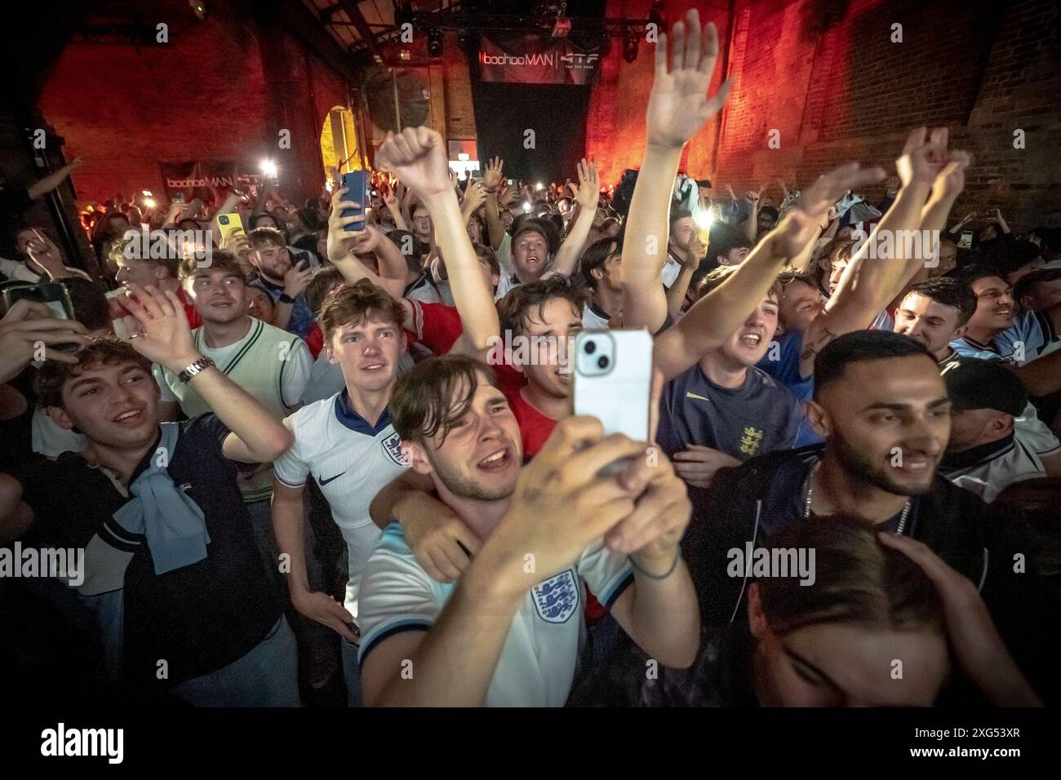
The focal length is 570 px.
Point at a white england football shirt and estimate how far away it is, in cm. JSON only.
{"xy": [530, 627], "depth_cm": 85.9}
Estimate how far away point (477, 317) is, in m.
1.126
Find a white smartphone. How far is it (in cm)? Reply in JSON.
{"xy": [614, 378], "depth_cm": 59.9}
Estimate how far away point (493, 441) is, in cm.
88.7
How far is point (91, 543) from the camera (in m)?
1.012
